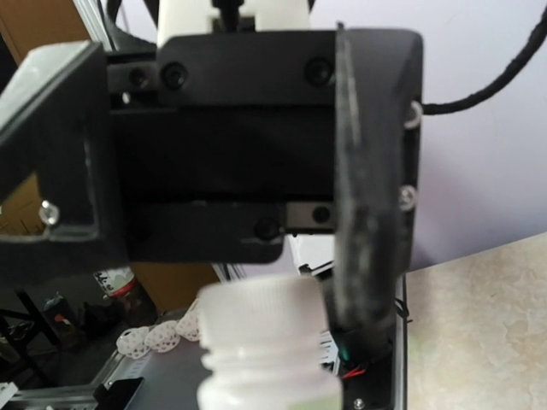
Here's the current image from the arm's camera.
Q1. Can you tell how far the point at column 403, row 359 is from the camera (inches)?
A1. Somewhere near 20 in.

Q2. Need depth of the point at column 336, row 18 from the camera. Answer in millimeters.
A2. I'd estimate 582 mm.

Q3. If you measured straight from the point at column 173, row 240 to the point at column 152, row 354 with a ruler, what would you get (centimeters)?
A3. Estimated: 71 cm.

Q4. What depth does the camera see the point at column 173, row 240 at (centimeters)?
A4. I'd say 13 cm.

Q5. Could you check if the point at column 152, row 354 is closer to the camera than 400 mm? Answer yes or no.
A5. no

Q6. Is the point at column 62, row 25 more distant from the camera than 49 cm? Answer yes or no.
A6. yes

